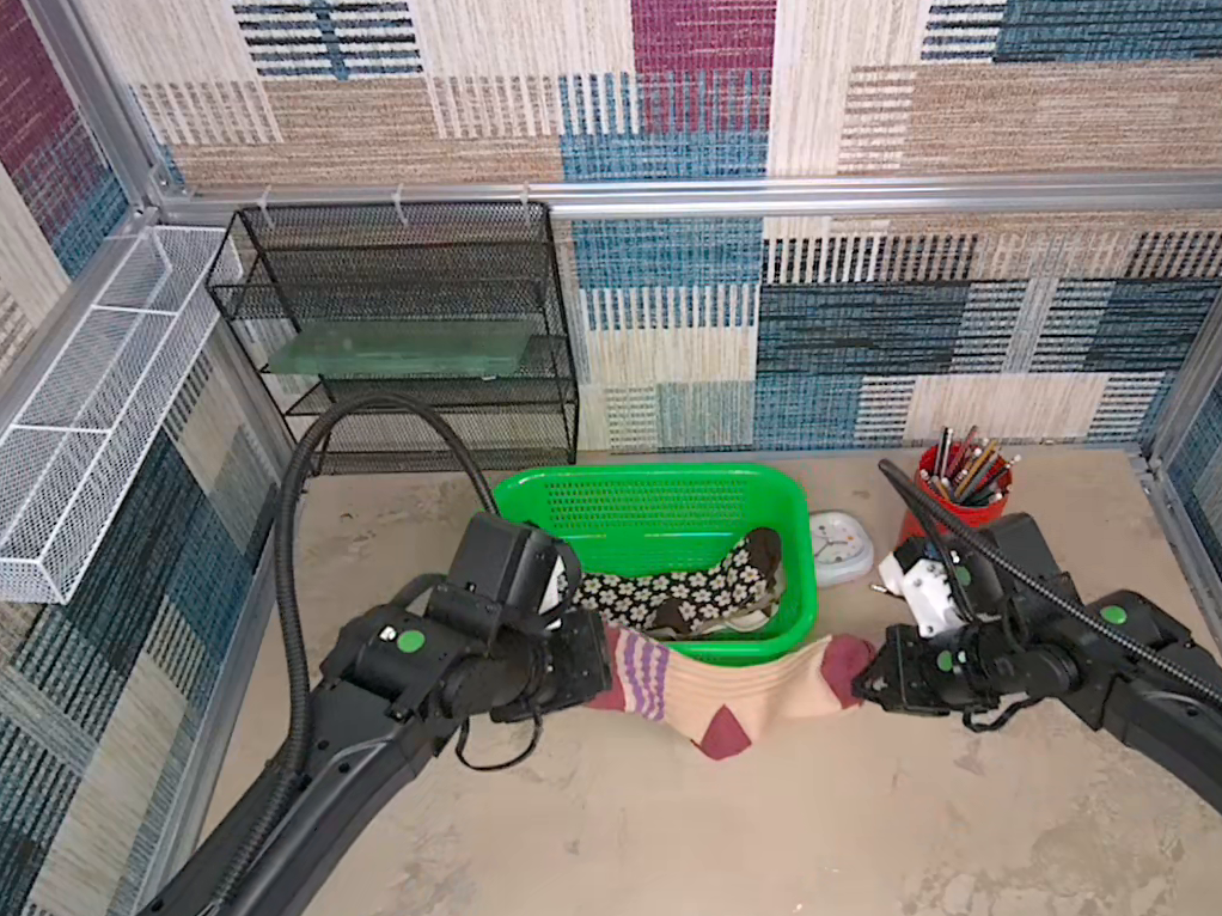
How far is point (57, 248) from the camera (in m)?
0.826
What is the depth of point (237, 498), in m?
1.143
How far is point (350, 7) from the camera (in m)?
0.815
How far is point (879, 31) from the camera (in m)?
0.842
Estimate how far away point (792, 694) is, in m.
0.818
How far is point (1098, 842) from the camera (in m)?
0.896
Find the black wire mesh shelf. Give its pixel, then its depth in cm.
(398, 330), 108.5 cm
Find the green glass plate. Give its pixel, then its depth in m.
(486, 347), 1.086 m
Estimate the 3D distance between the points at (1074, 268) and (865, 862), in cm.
71.1
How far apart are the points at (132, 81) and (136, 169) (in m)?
0.082
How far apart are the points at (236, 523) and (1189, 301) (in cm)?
119.9
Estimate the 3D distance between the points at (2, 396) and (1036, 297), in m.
1.052
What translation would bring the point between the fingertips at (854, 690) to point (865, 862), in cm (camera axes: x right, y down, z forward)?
2.4, 17.9, 7.8
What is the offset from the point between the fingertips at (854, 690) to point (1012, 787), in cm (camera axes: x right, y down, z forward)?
18.5, 12.0, 13.1
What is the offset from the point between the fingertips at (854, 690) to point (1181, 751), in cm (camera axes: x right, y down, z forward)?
13.9, -1.0, -27.9
